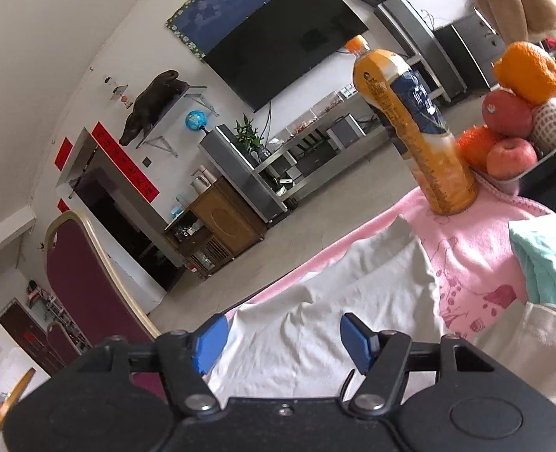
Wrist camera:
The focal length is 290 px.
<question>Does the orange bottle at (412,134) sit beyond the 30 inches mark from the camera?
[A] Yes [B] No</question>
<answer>[B]</answer>
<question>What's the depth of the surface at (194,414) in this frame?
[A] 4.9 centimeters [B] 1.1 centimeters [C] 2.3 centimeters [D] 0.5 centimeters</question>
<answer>[A]</answer>
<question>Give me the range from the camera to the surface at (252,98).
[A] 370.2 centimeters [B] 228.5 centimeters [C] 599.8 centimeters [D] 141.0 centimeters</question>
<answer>[B]</answer>
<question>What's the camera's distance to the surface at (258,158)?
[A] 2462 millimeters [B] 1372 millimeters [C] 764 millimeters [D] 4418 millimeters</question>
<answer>[A]</answer>
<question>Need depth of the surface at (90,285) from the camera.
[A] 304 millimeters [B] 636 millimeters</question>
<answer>[B]</answer>
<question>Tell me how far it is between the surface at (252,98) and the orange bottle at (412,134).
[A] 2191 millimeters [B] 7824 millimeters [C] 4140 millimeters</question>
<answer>[A]</answer>
